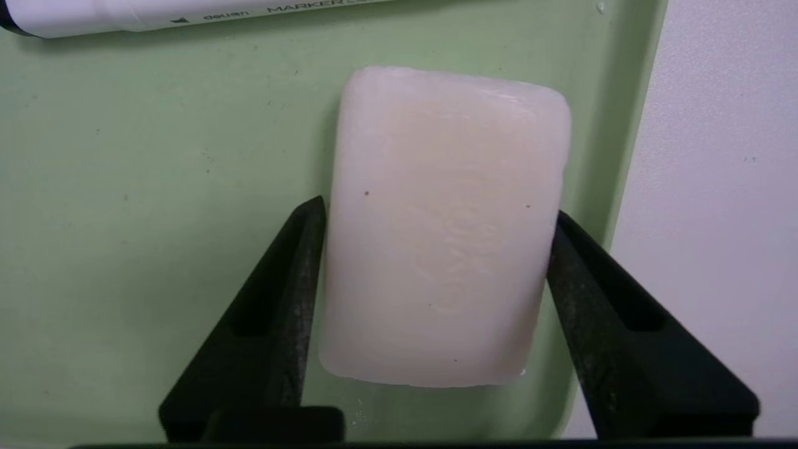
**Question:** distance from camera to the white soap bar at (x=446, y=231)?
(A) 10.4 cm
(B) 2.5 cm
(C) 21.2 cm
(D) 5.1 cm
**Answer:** A

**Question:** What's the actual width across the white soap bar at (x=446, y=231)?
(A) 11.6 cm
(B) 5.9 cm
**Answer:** B

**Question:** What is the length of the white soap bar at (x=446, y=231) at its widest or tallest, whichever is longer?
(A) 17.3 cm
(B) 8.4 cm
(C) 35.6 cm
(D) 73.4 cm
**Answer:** B

